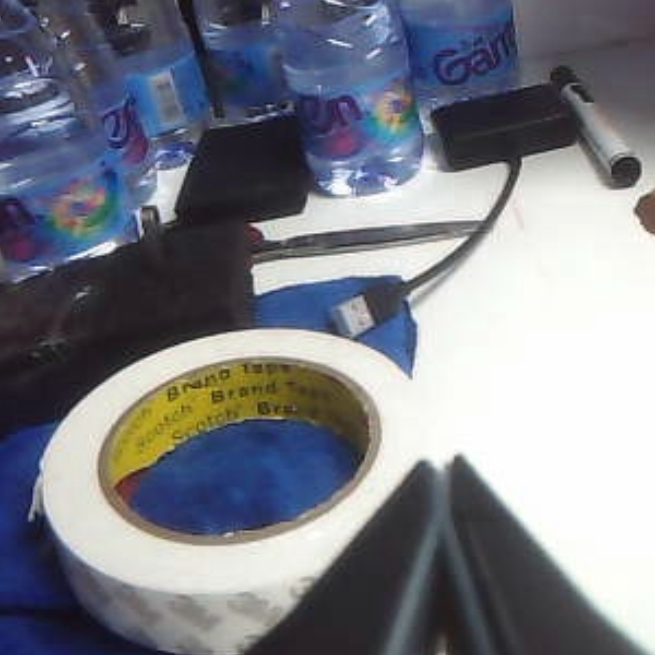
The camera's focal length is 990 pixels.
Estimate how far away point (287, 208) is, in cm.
53.8
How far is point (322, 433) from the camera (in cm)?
32.7
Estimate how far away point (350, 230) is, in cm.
50.7
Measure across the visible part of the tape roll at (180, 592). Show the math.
Actual size ≈ 11.4 cm
Opposite edges: (90, 613), (332, 337)
Size in the image = sqrt((332 - 90)^2 + (613 - 337)^2) = 367 px
